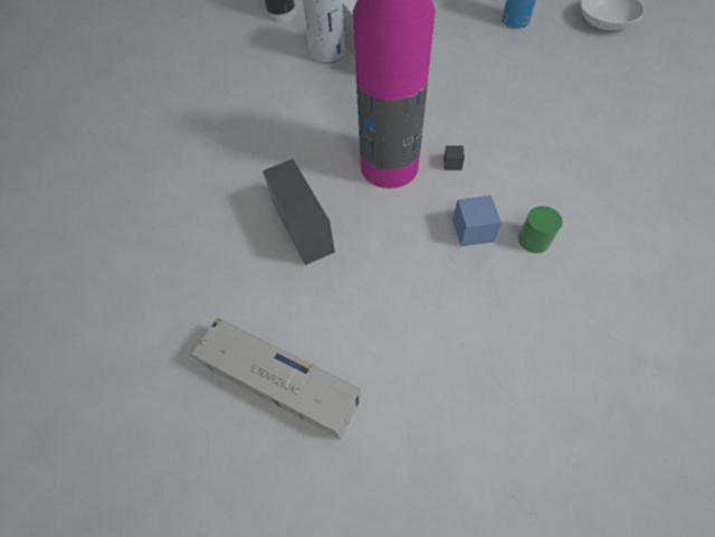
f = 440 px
- distance between the block located at (476, 220) and the box located at (278, 377) (inches): 12.0
- the point at (296, 204)–the cylinder located at (540, 229) distance (inches): 11.9
- farther target (the box located at (278, 377), the block located at (476, 220)): block
- the point at (296, 204)-the point at (179, 451) closer to camera: point at (179, 451)
- the cylinder located at (540, 229) camera range (inches): 21.3
- the point at (318, 170) distance from viewpoint (inches): 26.3
- viewer distance to the point at (336, 301) (inches): 21.8
- greater camera distance (the point at (369, 44), the point at (536, 28)): point at (536, 28)
